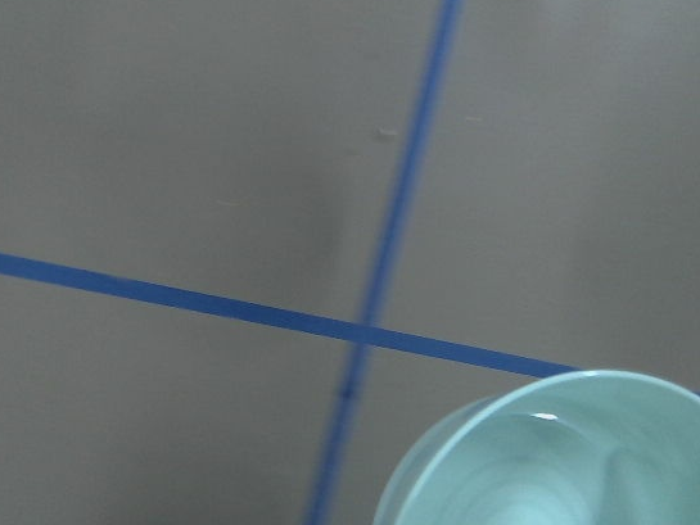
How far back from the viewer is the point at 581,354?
361mm

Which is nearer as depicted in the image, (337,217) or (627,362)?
(337,217)

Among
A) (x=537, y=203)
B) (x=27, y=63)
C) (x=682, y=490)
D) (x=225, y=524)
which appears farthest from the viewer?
(x=537, y=203)

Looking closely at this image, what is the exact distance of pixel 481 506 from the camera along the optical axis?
0.699 feet

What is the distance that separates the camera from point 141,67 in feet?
0.99

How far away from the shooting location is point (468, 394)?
1.137 ft

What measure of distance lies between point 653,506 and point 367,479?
0.16 metres

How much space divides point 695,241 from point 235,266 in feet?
0.92

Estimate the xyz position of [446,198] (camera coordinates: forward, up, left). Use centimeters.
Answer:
(33.9, 3.6, -5.4)

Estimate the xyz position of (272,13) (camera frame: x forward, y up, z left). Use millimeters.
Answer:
(314, 130, 40)

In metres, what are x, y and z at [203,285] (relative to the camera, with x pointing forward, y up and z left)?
(0.312, -0.012, 0.077)

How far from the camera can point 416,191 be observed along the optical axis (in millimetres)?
335

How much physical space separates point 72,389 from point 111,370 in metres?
0.02

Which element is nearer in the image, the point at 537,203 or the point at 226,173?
the point at 226,173

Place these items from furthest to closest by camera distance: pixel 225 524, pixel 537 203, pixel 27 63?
pixel 537 203
pixel 225 524
pixel 27 63

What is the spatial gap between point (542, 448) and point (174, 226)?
0.669ft

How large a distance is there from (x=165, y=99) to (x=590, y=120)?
0.24 meters

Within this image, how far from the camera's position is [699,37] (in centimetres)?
36.9

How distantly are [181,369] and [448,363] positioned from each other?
14.9cm

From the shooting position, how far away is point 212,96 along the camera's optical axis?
1.014ft

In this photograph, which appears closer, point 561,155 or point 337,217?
point 337,217

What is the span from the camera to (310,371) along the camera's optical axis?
32.6cm

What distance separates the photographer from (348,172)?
0.33 metres
